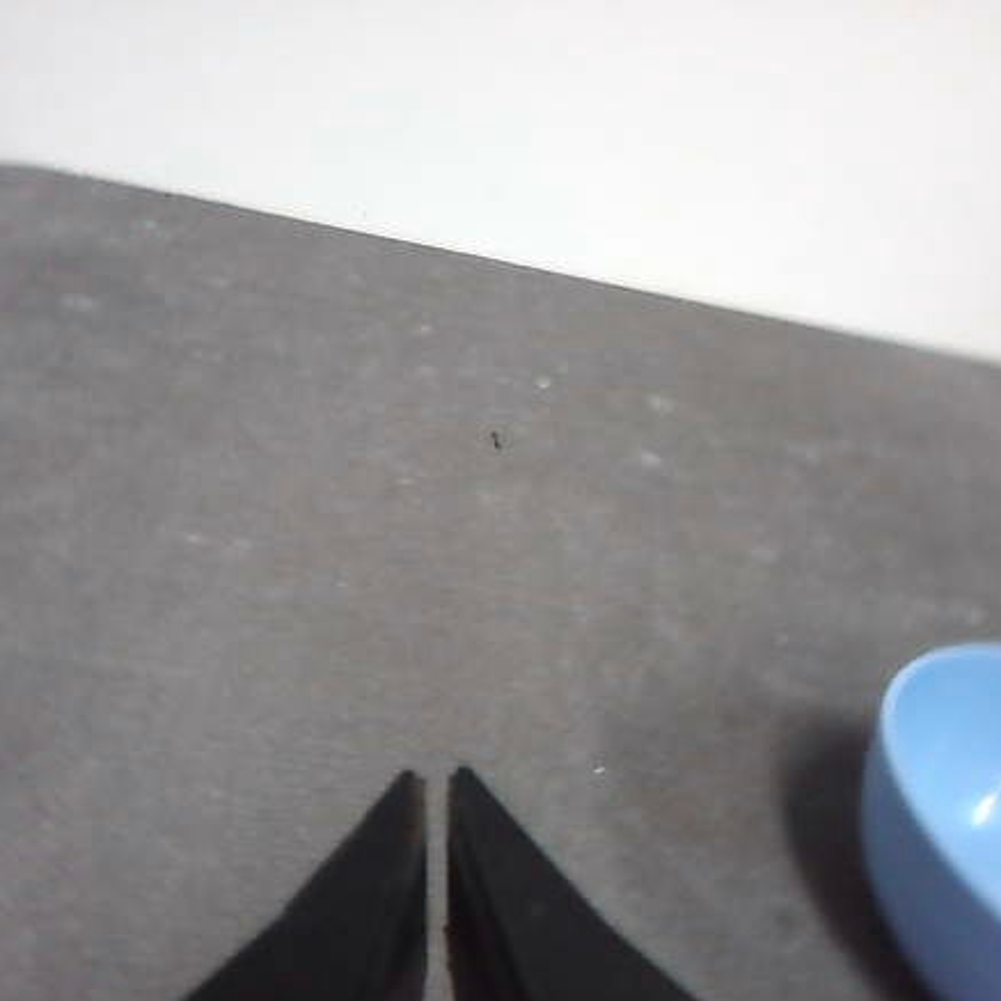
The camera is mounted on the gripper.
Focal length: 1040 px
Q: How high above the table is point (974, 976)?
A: About 3.4 cm
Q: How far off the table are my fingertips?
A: About 11.8 cm
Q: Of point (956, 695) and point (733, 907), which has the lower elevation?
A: Point (733, 907)
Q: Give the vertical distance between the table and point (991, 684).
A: About 4.5 cm
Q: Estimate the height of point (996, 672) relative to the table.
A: About 4.8 cm
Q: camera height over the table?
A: About 20.8 cm
